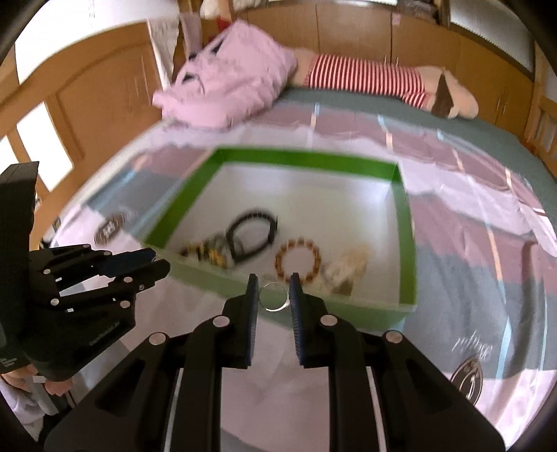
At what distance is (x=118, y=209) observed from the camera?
361mm

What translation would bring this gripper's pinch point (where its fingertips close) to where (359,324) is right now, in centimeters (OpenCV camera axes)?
(8.1, 5.9, 5.1)

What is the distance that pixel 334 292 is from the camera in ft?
0.564

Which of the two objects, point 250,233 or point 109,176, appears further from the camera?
point 109,176

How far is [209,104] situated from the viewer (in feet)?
1.619

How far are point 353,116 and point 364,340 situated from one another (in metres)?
0.602

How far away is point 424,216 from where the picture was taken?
0.873ft

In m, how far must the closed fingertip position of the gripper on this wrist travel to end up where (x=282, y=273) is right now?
0.112

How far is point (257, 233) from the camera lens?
0.930ft

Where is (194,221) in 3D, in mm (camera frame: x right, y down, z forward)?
(-115, -7, 291)

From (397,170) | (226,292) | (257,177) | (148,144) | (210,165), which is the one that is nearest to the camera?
(226,292)

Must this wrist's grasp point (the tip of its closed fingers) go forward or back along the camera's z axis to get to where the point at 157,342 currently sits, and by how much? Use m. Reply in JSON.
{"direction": "back", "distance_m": 0.067}

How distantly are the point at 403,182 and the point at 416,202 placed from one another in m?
0.099

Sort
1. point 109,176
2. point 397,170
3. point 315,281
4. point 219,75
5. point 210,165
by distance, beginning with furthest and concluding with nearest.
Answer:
point 219,75 → point 109,176 → point 210,165 → point 397,170 → point 315,281

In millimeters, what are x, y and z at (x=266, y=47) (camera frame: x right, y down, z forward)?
(-31, -643, 569)

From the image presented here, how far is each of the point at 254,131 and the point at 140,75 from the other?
0.479m

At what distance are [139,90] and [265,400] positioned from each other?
32.84 inches

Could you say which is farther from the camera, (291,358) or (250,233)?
(250,233)

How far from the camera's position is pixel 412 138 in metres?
0.428

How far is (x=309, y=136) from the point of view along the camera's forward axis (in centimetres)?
44.4

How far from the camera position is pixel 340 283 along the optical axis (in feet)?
0.554

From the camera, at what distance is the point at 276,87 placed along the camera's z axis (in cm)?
60.4

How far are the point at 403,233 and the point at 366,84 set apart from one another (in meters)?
0.803

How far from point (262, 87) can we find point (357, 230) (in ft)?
1.787

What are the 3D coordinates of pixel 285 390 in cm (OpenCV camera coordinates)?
(1.0, 15.3, 15.7)

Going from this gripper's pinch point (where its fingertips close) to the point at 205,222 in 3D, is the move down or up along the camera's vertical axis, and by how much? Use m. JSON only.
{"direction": "up", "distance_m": 0.042}

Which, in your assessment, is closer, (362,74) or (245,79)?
(245,79)
